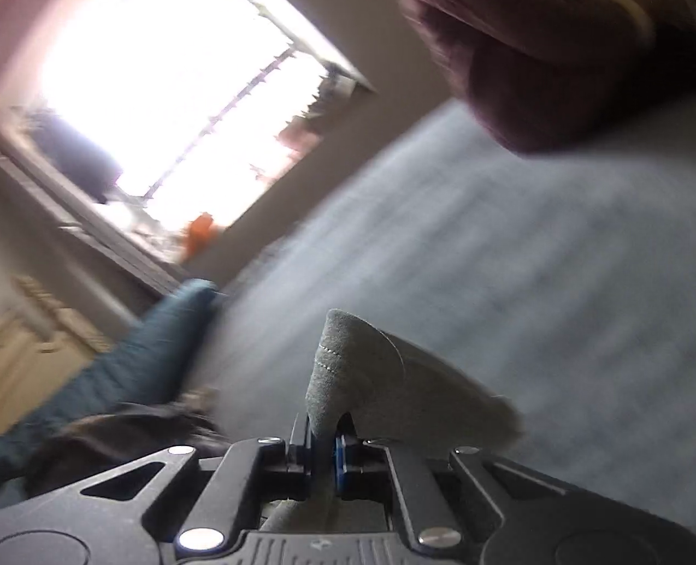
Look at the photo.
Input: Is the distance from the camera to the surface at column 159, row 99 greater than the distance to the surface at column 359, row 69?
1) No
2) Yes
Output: 2
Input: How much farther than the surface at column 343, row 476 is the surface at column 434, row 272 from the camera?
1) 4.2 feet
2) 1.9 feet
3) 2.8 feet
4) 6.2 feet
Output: 2
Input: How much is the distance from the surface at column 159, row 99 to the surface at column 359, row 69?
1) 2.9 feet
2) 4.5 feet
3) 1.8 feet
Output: 2
